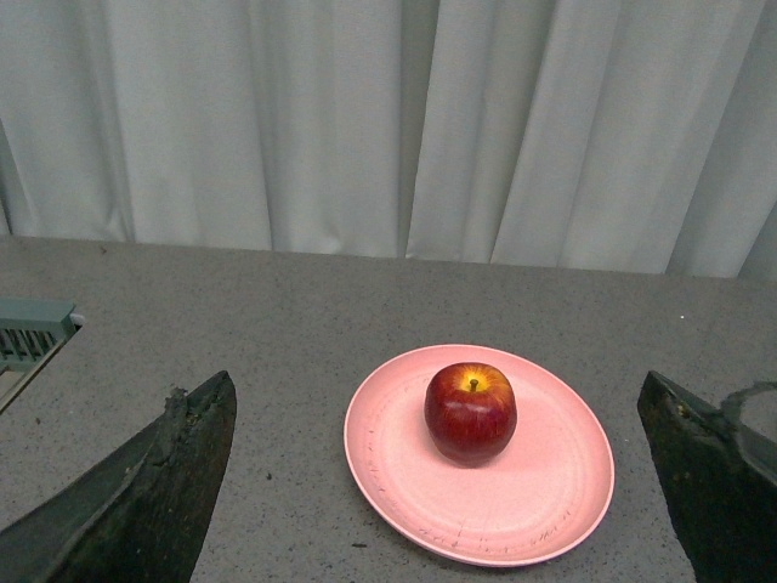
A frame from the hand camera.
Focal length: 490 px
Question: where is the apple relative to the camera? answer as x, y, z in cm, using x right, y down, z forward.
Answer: (6.4, 8.9, 37.7)

